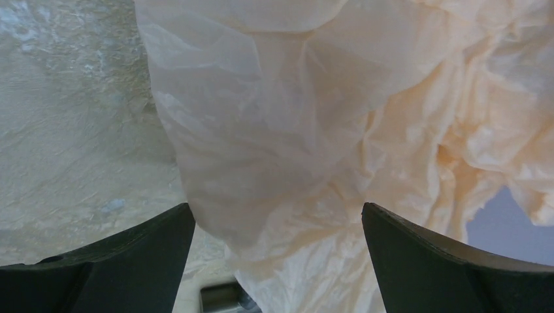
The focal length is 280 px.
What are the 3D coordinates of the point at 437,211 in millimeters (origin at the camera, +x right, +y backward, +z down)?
(99, -180, 33)

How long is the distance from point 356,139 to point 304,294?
98 millimetres

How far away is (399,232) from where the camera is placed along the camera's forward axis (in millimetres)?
104

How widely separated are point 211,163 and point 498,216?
24.9 cm

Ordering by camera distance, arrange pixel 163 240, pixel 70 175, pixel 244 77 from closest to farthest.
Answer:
pixel 163 240 < pixel 244 77 < pixel 70 175

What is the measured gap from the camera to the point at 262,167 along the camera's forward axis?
0.481ft

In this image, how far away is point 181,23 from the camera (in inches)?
4.47

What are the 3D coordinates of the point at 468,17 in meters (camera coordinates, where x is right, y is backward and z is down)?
(0.084, -0.126, -0.064)

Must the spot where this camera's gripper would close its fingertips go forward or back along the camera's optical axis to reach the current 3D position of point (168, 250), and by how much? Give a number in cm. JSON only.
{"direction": "back", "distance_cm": 3.7}

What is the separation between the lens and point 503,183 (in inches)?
6.75

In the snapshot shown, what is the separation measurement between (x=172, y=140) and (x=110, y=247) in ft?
0.205

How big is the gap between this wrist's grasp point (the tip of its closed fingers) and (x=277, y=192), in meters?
0.010

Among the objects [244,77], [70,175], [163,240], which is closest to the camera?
[163,240]

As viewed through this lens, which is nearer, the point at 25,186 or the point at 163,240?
the point at 163,240

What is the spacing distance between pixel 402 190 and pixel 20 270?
0.169m

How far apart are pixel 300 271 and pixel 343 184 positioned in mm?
57

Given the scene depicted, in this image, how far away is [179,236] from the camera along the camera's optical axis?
12.2cm

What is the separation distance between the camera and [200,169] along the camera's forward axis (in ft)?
0.461

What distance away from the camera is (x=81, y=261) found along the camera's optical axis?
2.67 inches

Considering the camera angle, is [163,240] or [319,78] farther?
[319,78]

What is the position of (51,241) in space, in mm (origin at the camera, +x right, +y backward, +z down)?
(-138, -168, 49)

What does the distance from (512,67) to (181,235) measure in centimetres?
18.1

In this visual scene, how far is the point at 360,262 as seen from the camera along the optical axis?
173 millimetres

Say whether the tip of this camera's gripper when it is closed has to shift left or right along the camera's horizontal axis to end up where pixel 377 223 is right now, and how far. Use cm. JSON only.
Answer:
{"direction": "right", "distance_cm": 4.5}

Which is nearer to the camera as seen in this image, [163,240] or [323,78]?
[163,240]

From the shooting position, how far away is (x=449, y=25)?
0.127m

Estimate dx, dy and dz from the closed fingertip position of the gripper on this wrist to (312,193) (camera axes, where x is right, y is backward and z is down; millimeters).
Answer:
(19, -9, -8)
